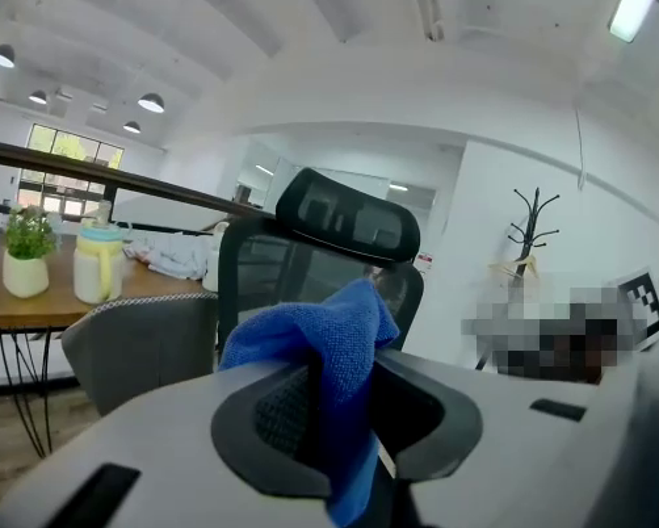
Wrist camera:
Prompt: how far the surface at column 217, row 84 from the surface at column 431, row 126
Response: About 4.275 m

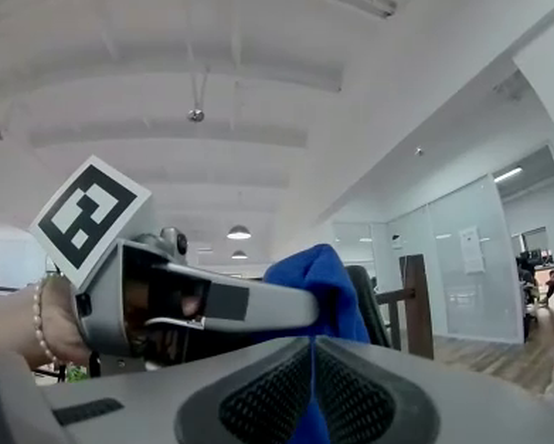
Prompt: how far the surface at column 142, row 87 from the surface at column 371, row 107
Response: About 2.918 m

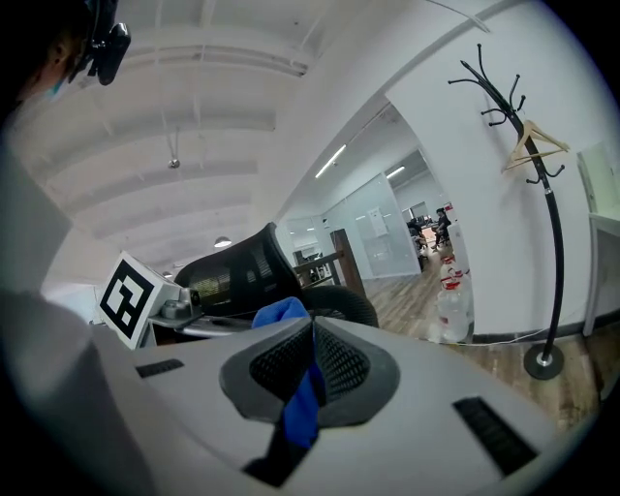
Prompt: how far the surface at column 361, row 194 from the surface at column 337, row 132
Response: About 2.303 m

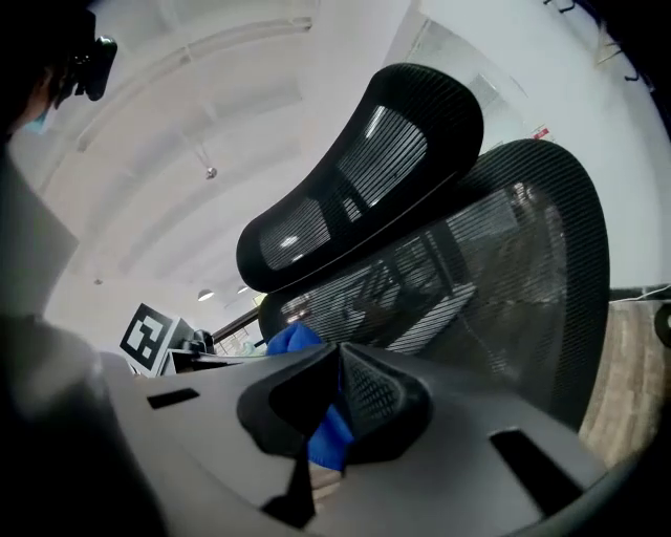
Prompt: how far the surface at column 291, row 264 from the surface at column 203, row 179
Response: About 3.516 m

